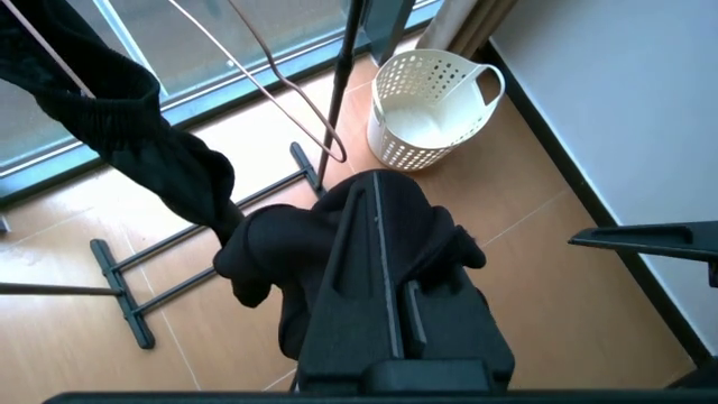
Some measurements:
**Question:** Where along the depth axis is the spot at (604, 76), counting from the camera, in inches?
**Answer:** 48.4 inches

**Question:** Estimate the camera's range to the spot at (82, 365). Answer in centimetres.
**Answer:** 110.2 centimetres

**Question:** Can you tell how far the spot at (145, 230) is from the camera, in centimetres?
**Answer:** 121.6 centimetres

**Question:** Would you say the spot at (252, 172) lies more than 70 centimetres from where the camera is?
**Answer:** yes

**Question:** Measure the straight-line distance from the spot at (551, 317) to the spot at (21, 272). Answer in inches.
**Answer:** 71.7 inches

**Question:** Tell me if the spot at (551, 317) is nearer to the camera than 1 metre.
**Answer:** no

